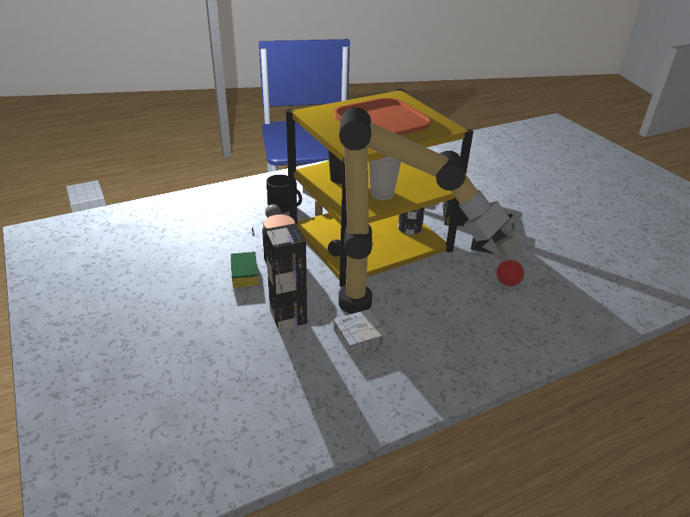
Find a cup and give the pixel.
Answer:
(384, 177)

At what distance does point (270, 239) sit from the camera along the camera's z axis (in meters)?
1.164

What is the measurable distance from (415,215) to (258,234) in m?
0.420

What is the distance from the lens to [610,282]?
1444 mm

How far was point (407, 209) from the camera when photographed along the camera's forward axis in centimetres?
137.4

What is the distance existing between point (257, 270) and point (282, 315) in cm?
18.0

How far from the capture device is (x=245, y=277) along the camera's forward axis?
1371mm

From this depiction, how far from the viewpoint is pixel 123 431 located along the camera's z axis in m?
1.054

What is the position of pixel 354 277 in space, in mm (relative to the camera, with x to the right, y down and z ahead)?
(20, 40, 1276)

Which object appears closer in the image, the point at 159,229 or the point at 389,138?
the point at 389,138

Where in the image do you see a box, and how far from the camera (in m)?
(286, 275), 1.192 m

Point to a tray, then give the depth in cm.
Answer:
[390, 115], 138.7 cm

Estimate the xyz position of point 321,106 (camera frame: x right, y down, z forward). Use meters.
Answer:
(-0.058, -0.371, 1.426)

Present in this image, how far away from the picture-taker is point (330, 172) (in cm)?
143.9

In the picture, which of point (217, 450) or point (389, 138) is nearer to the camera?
point (217, 450)

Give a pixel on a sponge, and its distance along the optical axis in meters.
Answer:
(244, 270), 1.383 meters

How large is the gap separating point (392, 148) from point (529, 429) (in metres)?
1.319

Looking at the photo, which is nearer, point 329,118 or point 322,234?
point 329,118

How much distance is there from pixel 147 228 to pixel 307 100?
58.62 inches

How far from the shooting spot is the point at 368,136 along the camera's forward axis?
106.7 cm

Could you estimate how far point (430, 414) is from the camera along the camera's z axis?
3.618 ft
